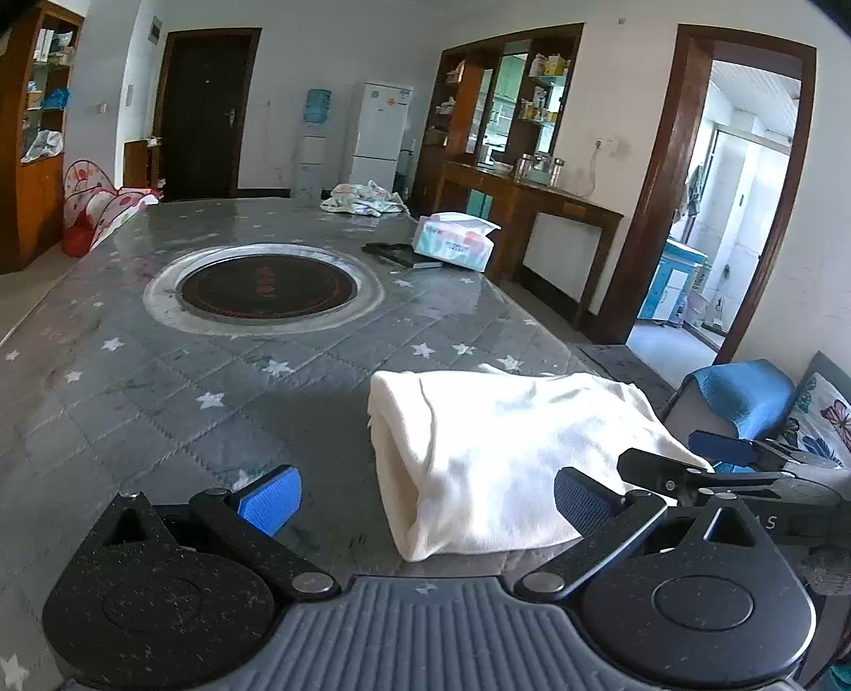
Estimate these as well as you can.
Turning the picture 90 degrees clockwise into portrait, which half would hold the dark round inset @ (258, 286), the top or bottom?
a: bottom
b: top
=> b
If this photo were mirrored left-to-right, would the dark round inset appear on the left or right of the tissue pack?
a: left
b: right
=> b
